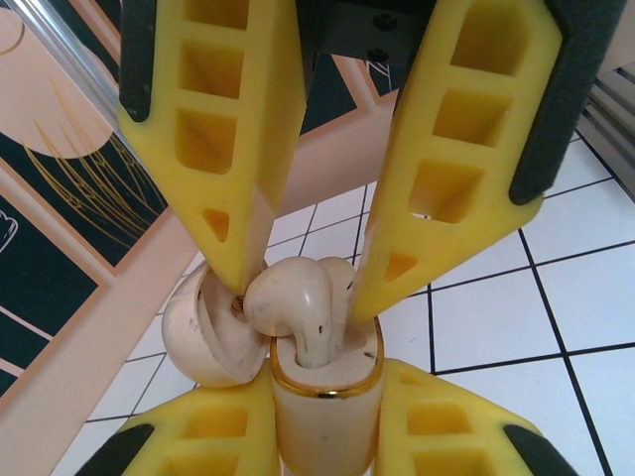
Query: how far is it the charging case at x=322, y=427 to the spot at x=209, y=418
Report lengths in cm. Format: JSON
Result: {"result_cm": 2.0}
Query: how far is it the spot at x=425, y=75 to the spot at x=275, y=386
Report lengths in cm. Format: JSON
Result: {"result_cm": 5.8}
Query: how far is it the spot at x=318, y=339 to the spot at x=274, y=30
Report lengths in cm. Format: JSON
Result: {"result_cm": 5.2}
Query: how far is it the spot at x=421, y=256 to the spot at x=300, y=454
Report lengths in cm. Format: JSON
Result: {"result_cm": 4.2}
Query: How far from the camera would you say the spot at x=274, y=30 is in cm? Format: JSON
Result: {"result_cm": 6.2}
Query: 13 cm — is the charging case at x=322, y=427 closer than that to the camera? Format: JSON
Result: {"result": true}
